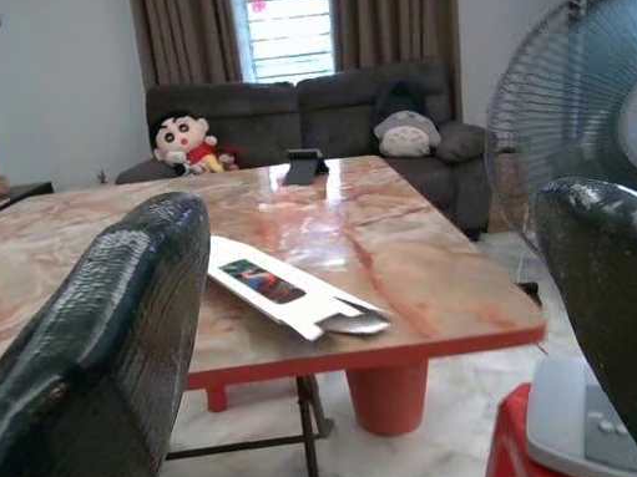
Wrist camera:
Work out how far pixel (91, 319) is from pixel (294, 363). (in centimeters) 38.4 centimeters
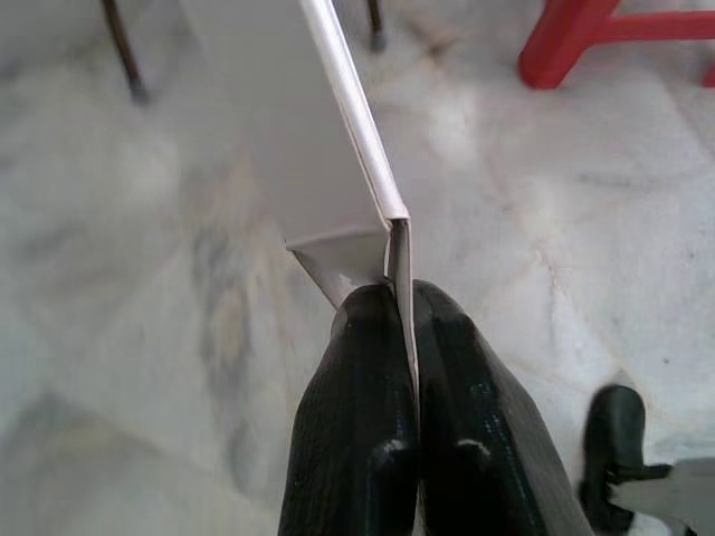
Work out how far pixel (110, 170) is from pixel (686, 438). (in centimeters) 100.3 centimeters
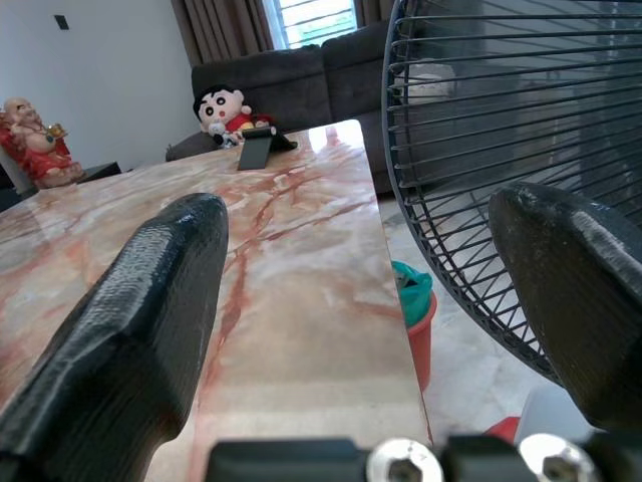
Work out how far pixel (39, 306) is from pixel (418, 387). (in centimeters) 40.3 centimeters
